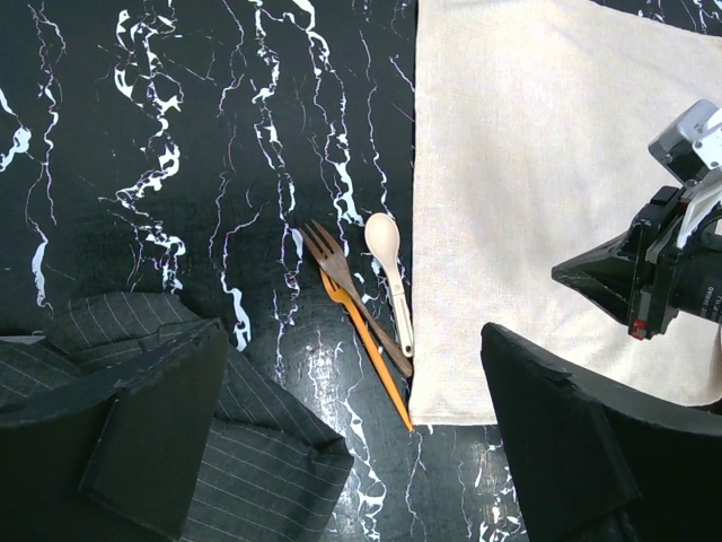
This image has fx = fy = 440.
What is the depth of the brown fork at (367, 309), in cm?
39.9
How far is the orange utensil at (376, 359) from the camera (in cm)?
39.9
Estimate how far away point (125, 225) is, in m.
0.350
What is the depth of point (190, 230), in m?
0.364
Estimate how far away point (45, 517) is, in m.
0.066
